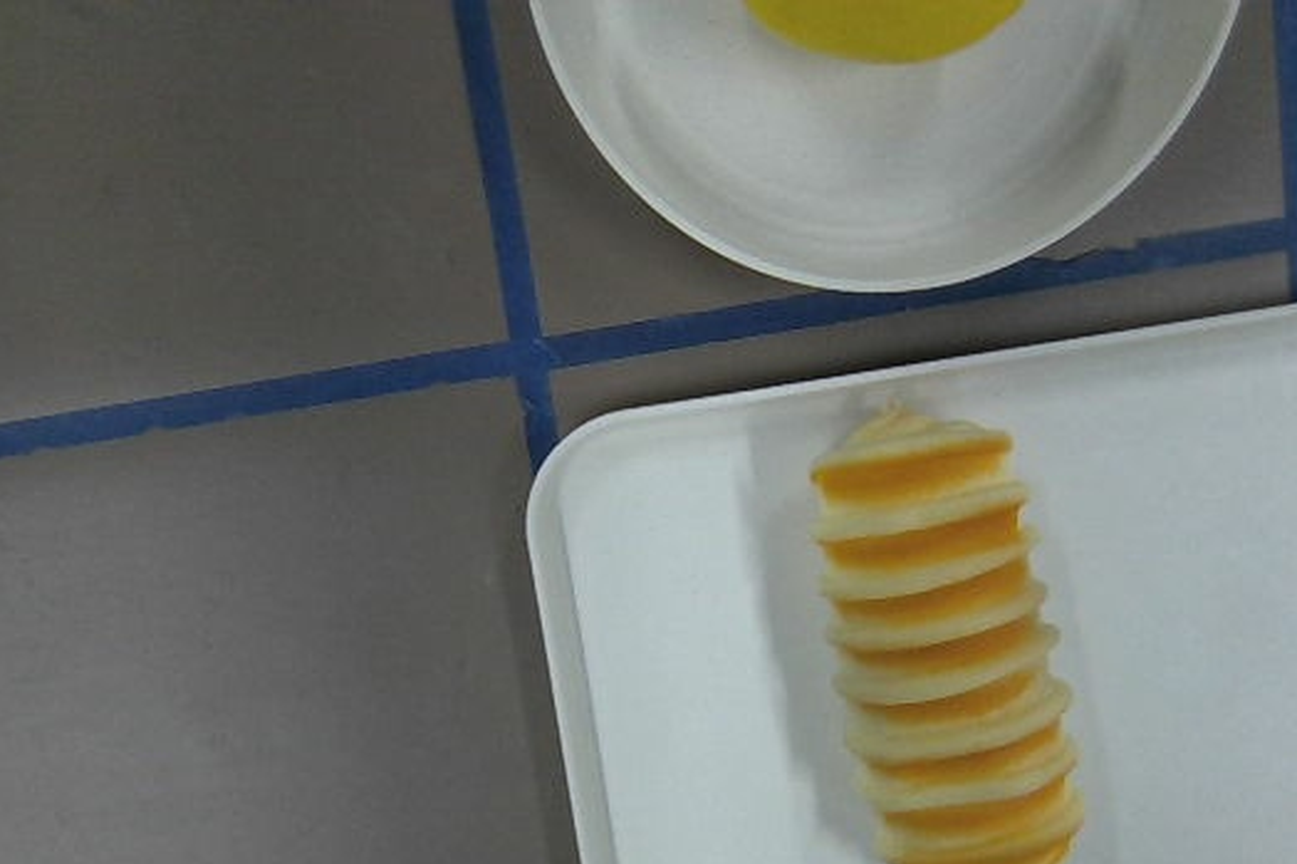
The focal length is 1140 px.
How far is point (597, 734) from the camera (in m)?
0.370
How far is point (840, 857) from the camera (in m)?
0.382
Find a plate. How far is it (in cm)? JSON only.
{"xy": [825, 172], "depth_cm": 33.3}
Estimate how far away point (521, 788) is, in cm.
37.5
